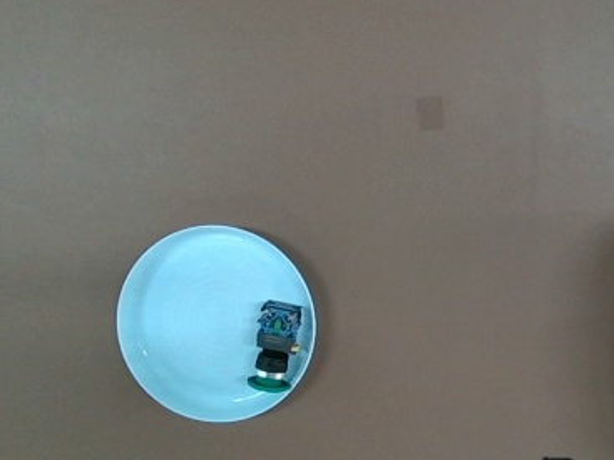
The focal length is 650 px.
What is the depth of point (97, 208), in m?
0.606
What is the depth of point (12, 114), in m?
0.601
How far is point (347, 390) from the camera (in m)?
0.615
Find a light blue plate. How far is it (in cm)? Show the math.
Location: (196, 290)
Edges: (216, 226), (216, 420)
Apparent span = 420 - 226 = 194 px
Physical span ~ 18.3 cm
Depth = focal length * physical span / apparent span = 650 * 18.3 / 194 = 61.3 cm
